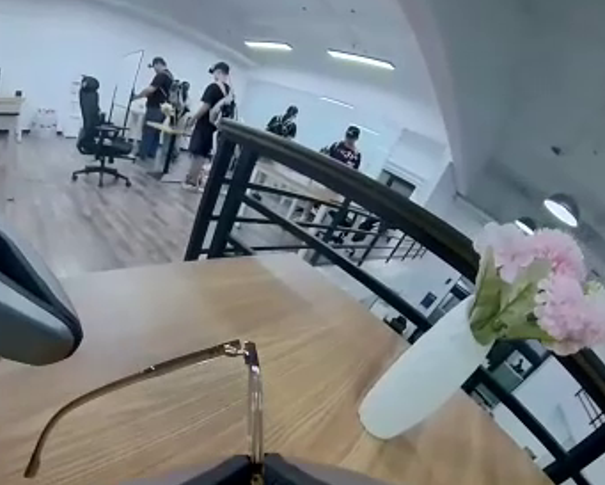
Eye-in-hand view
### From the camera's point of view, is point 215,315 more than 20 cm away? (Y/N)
Y.

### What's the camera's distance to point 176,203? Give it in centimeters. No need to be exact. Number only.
294

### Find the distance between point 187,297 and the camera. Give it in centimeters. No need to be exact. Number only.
36

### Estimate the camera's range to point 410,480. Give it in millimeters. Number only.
235

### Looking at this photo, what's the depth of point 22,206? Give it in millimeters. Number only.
1610

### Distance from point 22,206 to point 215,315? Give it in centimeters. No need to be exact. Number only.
257

